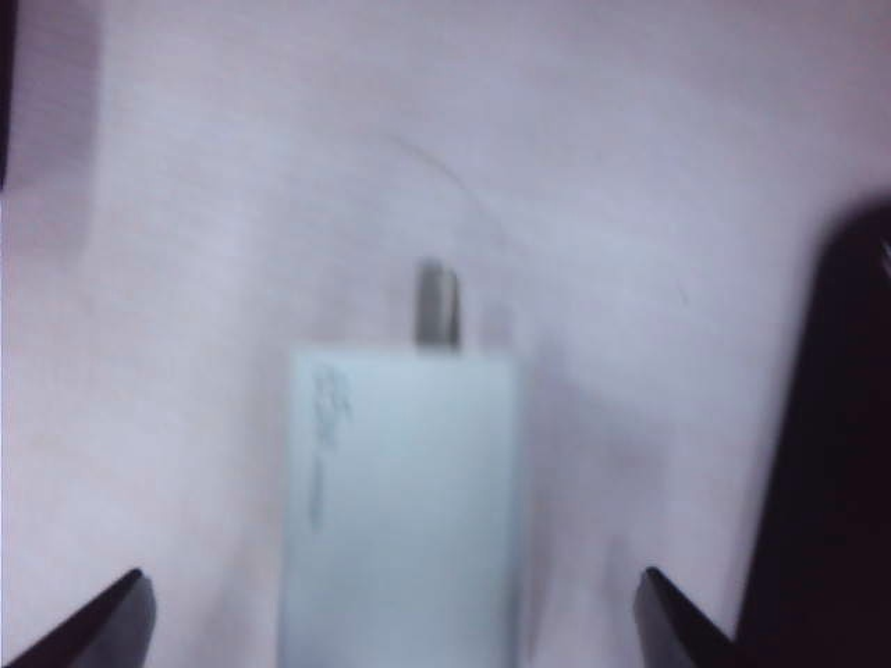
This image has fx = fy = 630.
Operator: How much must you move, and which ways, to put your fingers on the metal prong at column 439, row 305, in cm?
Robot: right: 0.4, up: 1.1, forward: 6.4
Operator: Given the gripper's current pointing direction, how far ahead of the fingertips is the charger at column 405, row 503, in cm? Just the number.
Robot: 1.3
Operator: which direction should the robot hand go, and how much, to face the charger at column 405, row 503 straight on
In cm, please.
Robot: right: 0.1, up: 0.2
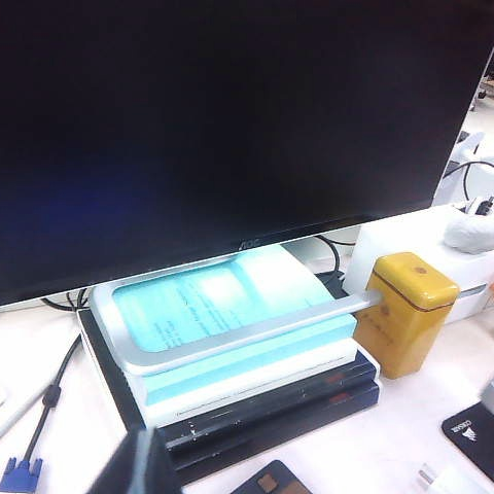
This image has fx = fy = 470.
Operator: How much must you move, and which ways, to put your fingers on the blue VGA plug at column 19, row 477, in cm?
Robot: left: 14.9, down: 31.1, forward: 20.8
